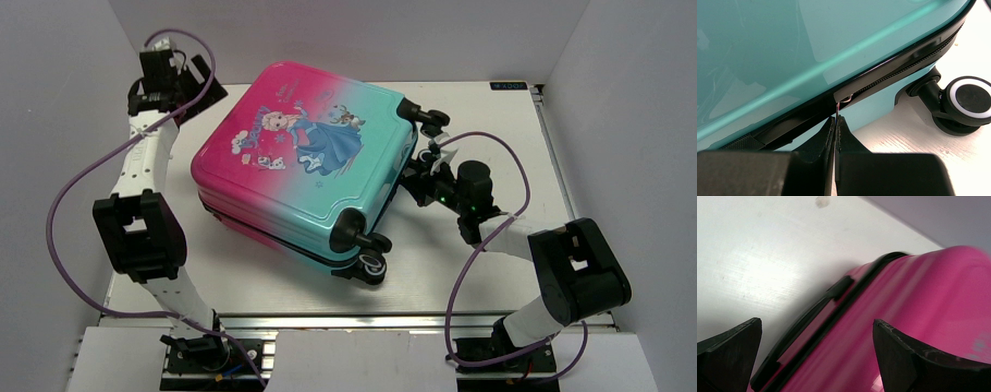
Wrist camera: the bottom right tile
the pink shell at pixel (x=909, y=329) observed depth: 17.6 cm.
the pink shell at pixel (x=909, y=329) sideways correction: 8.1 cm right.
